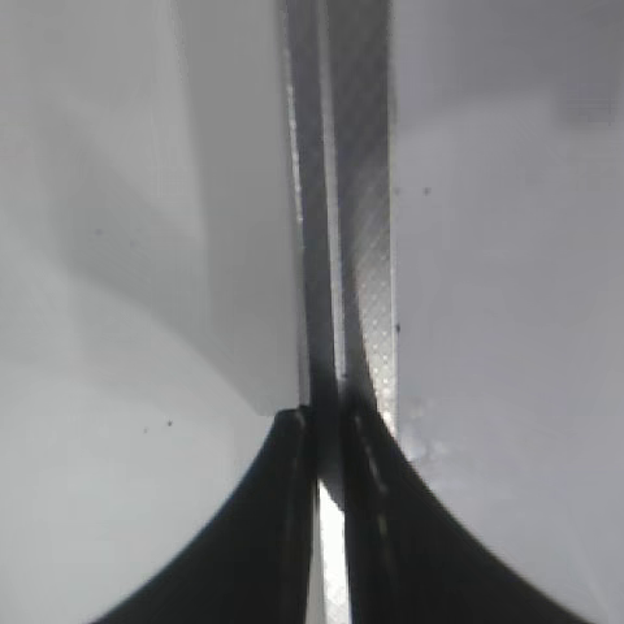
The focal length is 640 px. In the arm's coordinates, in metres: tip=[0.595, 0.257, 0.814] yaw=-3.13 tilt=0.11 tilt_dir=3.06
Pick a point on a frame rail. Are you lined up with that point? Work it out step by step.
Frame rail: pixel (356, 209)
Where the gripper would land: (327, 455)
Gap right in the picture ≈ 0.005 m
Gap up in the picture ≈ 0.050 m
Picture right, in the arm's axes = (cos(yaw), sin(yaw)) = (cos(-3.13), sin(-3.13)) = (-1.000, -0.012)
Picture up, in the arm's axes = (-sin(yaw), cos(yaw)) = (0.012, -1.000)
Move = gap right × picture right + gap up × picture up = 0.005 × (-1.000, -0.012) + 0.050 × (0.012, -1.000) = (-0.004, -0.050) m
Target = tip + move = (0.595, 0.257) + (-0.004, -0.050) = (0.591, 0.207) m
Length of the move = √((-0.004)² + (-0.050)²) = 0.050 m
Lined up (within 0.02 m)? 0.050 ≥ 0.02, so no
